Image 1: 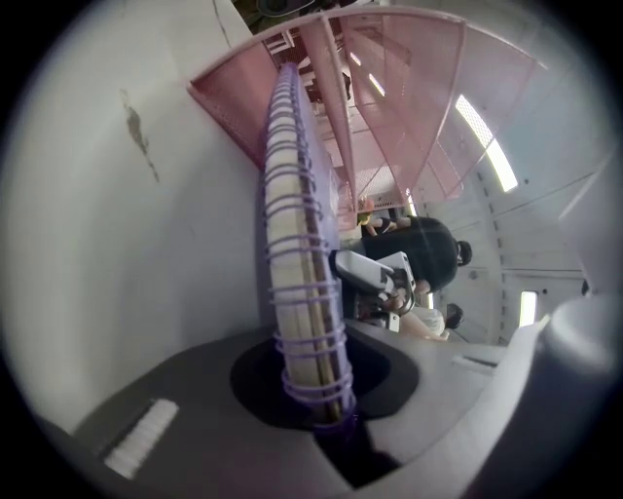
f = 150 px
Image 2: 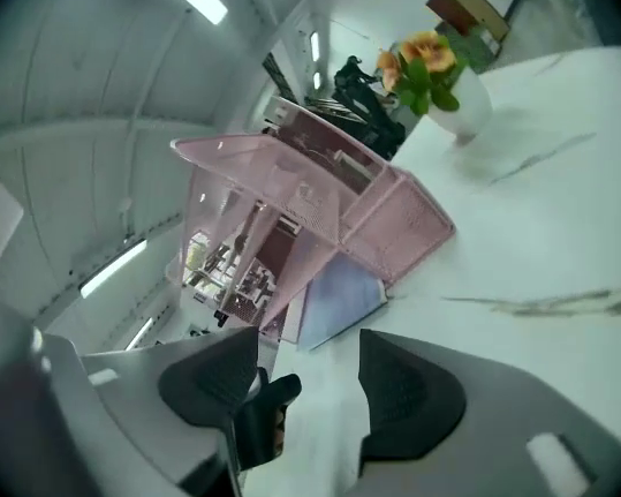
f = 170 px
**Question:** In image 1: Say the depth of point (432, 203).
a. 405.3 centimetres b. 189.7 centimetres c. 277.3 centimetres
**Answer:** c.

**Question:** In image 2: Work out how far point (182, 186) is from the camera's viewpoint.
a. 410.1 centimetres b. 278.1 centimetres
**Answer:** b.

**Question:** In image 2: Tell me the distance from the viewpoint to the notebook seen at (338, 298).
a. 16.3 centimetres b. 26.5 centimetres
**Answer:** b.

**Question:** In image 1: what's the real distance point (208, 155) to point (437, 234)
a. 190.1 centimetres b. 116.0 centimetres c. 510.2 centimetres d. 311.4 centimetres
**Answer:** b.

